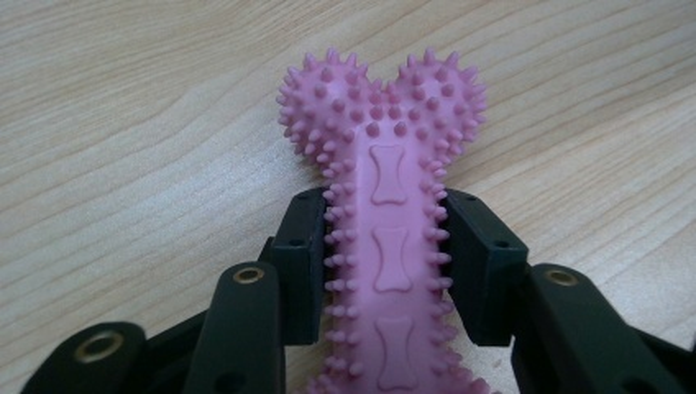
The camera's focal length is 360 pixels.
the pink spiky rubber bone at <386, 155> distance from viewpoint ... 83 millimetres
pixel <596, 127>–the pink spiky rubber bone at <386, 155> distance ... 88 millimetres
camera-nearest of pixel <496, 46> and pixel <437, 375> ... pixel <437, 375>
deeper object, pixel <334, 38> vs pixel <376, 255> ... pixel <334, 38>
